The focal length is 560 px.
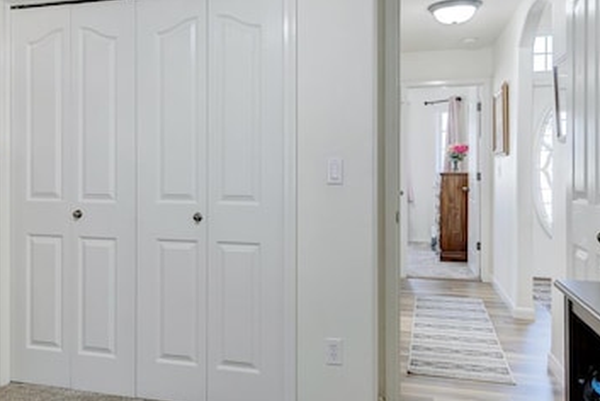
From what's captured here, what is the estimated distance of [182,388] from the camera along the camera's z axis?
9.07 feet

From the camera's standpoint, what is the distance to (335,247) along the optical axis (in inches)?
100

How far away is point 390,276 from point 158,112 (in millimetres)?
1397

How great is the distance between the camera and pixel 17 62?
2839mm

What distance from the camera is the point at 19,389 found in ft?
9.36

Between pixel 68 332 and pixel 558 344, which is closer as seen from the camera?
pixel 68 332

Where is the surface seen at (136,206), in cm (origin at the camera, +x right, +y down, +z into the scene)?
(-82, 3, 276)

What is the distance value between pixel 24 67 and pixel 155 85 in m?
0.78

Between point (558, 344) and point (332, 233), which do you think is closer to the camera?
point (332, 233)

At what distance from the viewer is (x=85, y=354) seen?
2860mm

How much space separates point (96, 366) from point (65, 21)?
1808mm

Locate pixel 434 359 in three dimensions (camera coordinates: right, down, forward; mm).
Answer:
(815, 983, 3717)

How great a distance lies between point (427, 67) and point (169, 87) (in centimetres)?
425

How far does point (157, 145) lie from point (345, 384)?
1.41 metres

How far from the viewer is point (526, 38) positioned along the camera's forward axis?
188 inches

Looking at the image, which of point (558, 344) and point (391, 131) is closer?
point (391, 131)

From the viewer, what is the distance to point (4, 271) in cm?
291

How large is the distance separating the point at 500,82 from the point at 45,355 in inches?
188

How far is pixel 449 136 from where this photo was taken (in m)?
8.43

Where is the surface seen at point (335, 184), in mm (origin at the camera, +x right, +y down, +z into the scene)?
(148, -75, 2535)

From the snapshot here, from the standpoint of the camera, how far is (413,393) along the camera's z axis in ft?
10.2
